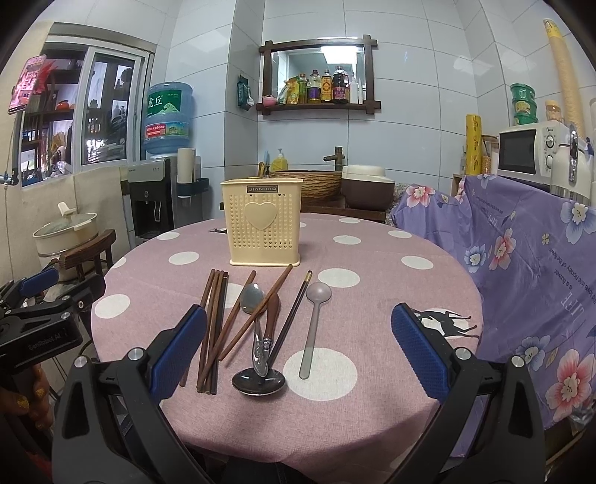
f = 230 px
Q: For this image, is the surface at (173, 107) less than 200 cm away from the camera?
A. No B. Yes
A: B
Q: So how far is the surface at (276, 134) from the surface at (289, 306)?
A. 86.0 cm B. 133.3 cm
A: B
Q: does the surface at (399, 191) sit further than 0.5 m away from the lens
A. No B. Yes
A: B
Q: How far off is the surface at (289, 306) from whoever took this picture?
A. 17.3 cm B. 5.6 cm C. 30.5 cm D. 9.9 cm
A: C
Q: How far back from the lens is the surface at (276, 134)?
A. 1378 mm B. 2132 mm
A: A
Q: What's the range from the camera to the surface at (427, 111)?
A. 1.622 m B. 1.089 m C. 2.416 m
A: B
